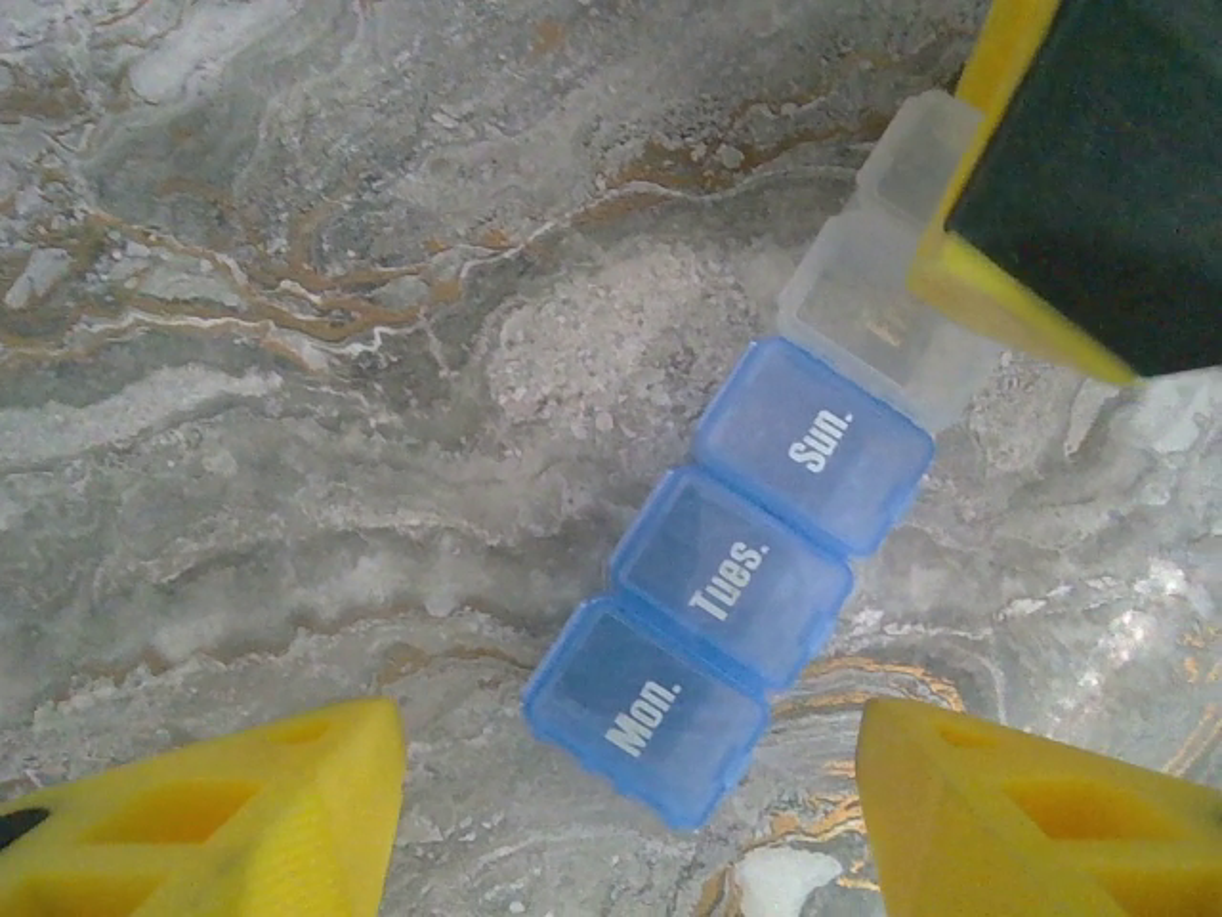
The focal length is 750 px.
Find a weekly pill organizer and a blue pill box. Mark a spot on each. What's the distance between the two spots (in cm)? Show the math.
Weekly pill organizer: pixel (655, 686), depth ≈ 13.4 cm
Blue pill box: pixel (791, 434), depth ≈ 13.7 cm
Difference in the image plane ≈ 5.2 cm
Depth difference = 13.7 − 13.4 = 0.3 cm
Total distance = √(difference in the image plane² + depth difference²) = √(5.2² + 0.3²) = 5.2 cm
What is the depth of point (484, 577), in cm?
15.7
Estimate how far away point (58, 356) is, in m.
0.160
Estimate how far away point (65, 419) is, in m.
0.159
